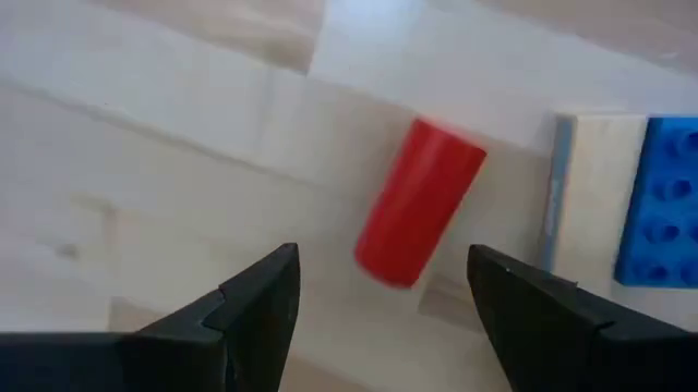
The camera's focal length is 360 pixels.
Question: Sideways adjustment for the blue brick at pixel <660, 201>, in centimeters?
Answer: Right by 10.1 cm

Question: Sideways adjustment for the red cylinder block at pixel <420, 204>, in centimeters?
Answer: Right by 1.4 cm

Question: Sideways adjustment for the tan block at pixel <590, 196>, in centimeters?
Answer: Right by 7.9 cm

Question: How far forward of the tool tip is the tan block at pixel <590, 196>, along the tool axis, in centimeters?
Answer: 3.0 cm

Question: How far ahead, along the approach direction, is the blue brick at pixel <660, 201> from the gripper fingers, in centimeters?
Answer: 2.3 cm

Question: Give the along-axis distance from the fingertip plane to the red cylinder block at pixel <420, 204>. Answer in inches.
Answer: 1.1 in

